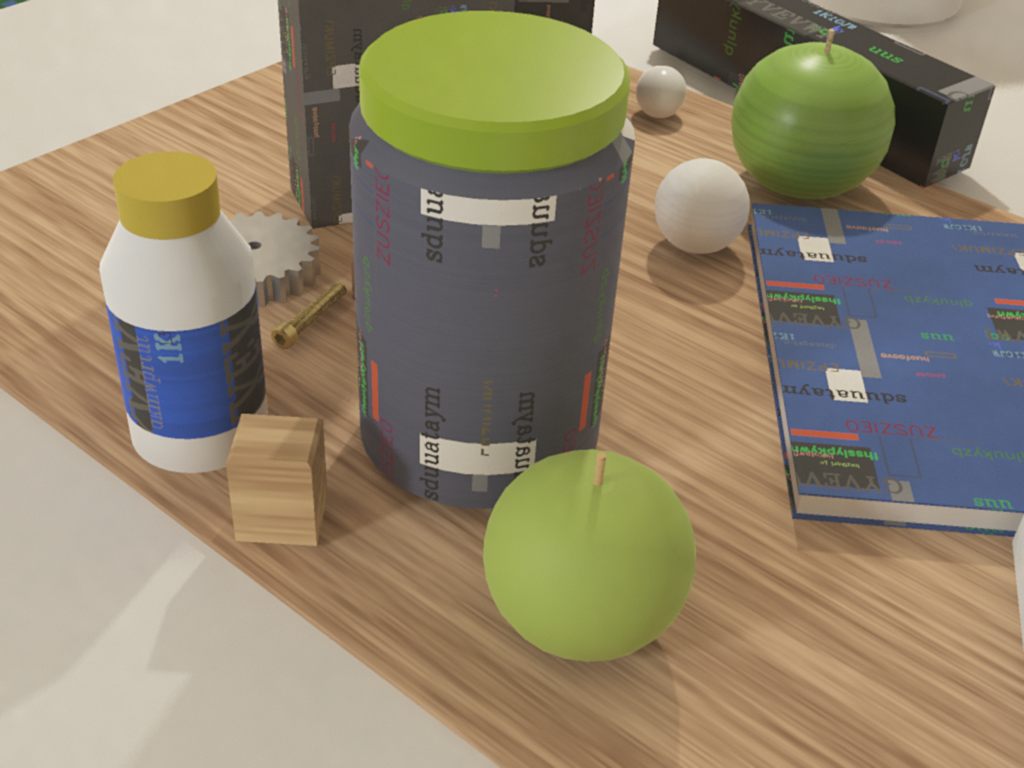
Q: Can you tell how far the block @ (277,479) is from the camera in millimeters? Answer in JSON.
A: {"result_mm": 373}
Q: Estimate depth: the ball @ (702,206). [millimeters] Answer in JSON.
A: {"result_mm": 509}
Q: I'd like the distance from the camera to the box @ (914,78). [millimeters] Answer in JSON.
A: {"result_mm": 581}
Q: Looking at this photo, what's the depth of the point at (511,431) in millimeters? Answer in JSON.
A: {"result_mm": 381}
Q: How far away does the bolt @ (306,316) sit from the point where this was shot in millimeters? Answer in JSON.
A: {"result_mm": 476}
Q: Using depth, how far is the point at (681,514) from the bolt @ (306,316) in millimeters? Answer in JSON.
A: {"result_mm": 191}
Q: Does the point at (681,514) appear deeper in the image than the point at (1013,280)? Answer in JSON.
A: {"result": false}
